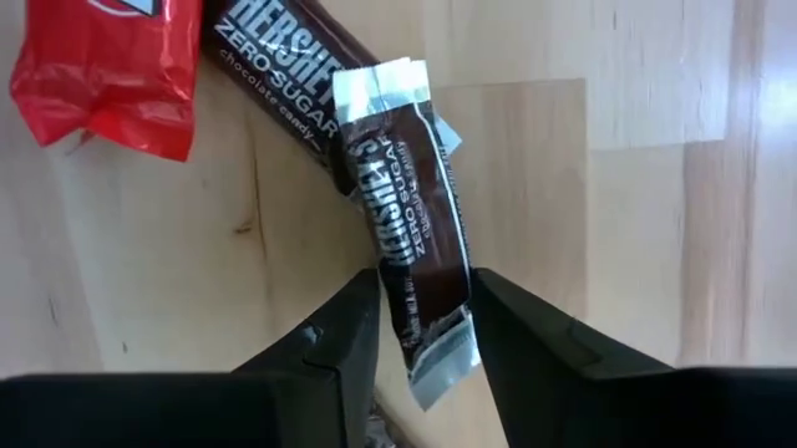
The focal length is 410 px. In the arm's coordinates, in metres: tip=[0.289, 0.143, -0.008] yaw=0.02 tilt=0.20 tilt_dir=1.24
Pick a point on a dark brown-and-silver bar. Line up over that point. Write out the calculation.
Dark brown-and-silver bar: at (401, 230)
Where the gripper would land: (435, 290)
Offset right in the picture ≈ -0.011 m
Offset up in the picture ≈ 0.019 m
Picture right, in the arm's axes = (cos(yaw), sin(yaw)) = (cos(0.02), sin(0.02)) = (1.000, 0.020)
Picture up, in the arm's axes = (-sin(yaw), cos(yaw)) = (-0.020, 1.000)
Move = offset right × picture right + offset up × picture up = -0.011 × (1.000, 0.020) + 0.019 × (-0.020, 1.000) = (-0.011, 0.019) m
New position = tip + move = (0.289, 0.143) + (-0.011, 0.019) = (0.278, 0.162) m
Distance to move = √((-0.011)² + 0.019²) = 0.022 m
Lined up before moving (within 0.02 m)? 0.022 ≥ 0.02, so no
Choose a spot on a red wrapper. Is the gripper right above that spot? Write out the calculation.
Red wrapper: at (112, 62)
Where the gripper would land: (435, 290)
Offset right in the picture ≈ -0.065 m
Offset up in the picture ≈ 0.052 m
Picture right, in the arm's axes = (cos(yaw), sin(yaw)) = (cos(0.02), sin(0.02)) = (1.000, 0.020)
Picture up, in the arm's axes = (-sin(yaw), cos(yaw)) = (-0.020, 1.000)
Move = offset right × picture right + offset up × picture up = -0.065 × (1.000, 0.020) + 0.052 × (-0.020, 1.000) = (-0.066, 0.051) m
New position = tip + move = (0.289, 0.143) + (-0.066, 0.051) = (0.223, 0.194) m
Distance to move = √((-0.066)² + 0.051²) = 0.083 m
Lined up (within 0.02 m)? 0.083 ≥ 0.02, so no
